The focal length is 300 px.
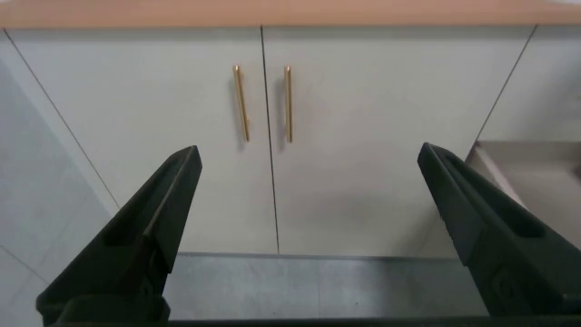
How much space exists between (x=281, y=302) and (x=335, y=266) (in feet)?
0.676

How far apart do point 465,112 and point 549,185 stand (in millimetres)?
338

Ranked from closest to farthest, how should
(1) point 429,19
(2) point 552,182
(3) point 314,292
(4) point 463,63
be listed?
(1) point 429,19
(4) point 463,63
(2) point 552,182
(3) point 314,292

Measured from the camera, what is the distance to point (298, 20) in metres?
0.412

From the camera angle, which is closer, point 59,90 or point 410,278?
point 59,90

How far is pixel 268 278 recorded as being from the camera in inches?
36.72

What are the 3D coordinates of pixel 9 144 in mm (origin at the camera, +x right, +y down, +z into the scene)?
(-481, -36, 500)

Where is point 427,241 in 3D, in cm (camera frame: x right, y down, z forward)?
(38.4, 21.0, 81.6)

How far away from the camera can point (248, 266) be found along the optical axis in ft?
3.157

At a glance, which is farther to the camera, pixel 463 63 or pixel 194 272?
pixel 194 272

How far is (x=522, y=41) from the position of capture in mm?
436

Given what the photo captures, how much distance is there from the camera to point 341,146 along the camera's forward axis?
0.586 meters

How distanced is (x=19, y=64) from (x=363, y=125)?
0.600 m

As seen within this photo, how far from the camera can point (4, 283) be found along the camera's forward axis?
0.498 meters

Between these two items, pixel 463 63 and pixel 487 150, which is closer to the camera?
pixel 463 63

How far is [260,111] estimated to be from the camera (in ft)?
1.744

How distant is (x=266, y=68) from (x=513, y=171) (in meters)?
0.567

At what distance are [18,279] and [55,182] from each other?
0.186m

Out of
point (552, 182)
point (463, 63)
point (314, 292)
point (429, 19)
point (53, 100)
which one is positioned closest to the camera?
point (429, 19)

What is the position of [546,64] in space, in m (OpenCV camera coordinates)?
(0.411, -0.161, 0.462)

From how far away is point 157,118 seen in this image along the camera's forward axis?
549 mm

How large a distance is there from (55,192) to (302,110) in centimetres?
52.9

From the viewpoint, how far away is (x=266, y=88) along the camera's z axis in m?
0.499
